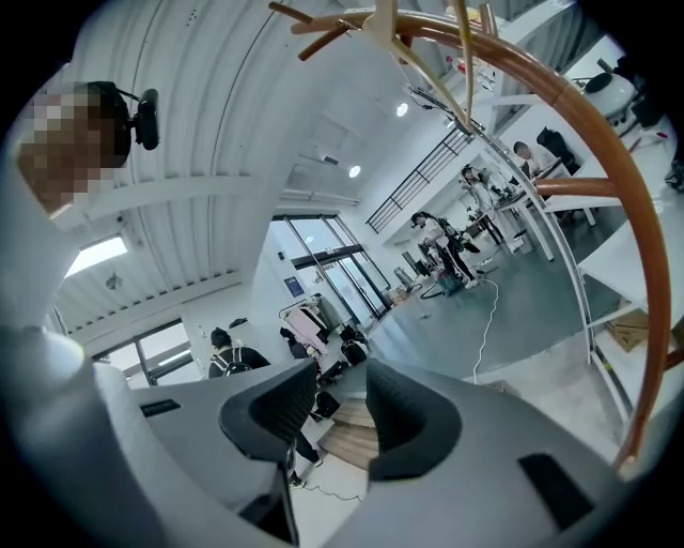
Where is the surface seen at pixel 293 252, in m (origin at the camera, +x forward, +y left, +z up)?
(4.023, 1.287, 0.616)

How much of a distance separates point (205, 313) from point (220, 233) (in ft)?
4.37

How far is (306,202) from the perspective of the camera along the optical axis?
491.0cm

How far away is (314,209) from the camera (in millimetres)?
5106

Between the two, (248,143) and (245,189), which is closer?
(248,143)

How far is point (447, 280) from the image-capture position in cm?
263.6

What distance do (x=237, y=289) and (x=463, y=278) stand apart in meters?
4.08

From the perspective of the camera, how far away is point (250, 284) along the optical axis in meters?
2.83

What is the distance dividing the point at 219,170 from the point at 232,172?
135 millimetres

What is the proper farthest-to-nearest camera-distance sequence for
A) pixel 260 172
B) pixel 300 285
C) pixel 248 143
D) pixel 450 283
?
pixel 300 285 → pixel 450 283 → pixel 260 172 → pixel 248 143

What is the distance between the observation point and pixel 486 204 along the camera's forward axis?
1.94 meters

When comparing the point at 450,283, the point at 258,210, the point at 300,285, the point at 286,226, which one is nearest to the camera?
the point at 258,210

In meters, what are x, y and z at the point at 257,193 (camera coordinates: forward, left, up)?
(1.616, 0.998, 0.957)

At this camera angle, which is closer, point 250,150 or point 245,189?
point 250,150

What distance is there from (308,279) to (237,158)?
2978 mm

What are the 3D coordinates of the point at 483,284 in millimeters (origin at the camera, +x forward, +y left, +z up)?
(1933, -2061, -120)

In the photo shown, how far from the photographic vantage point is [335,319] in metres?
3.32

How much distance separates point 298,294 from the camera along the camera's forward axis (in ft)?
10.94

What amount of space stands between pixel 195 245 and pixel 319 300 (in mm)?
2416

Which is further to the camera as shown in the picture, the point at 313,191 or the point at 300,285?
the point at 313,191

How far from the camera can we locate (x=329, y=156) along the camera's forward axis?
3.94 m

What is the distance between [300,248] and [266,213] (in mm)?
2376

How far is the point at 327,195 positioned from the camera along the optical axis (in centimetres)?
518.3
